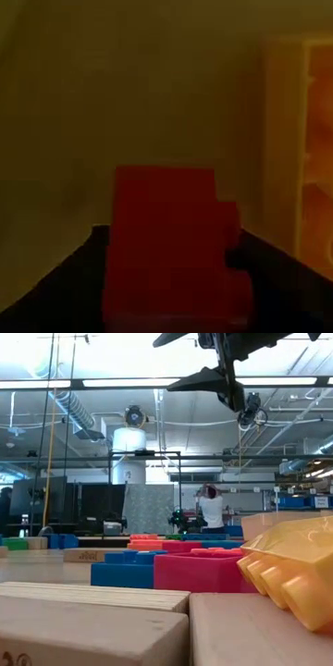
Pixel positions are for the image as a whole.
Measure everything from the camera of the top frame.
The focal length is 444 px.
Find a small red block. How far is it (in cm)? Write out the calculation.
Location: (168, 239)
Endpoints: (104, 287), (250, 287)
Size in the image = 250 - 104 = 146 px
Actual size ≈ 2.5 cm
Depth = focal length * actual size / size in the image = 444 * 2.5 / 146 = 7.6 cm
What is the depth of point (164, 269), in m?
0.076
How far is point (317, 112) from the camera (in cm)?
9.4
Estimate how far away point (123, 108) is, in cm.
10.7
